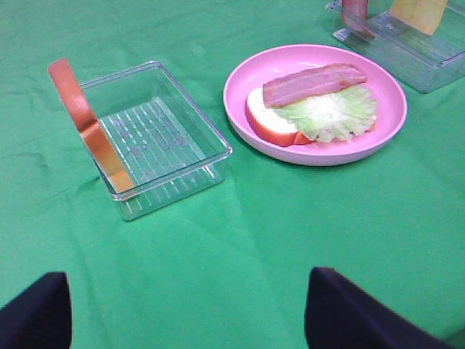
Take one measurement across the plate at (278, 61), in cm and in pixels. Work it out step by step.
Actual size: about 20.7 cm
Edges: (225, 105), (406, 105)
Size in the image = 406 - 225 = 181 px
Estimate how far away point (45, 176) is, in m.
0.494
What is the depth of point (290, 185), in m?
0.465
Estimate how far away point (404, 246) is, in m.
0.410
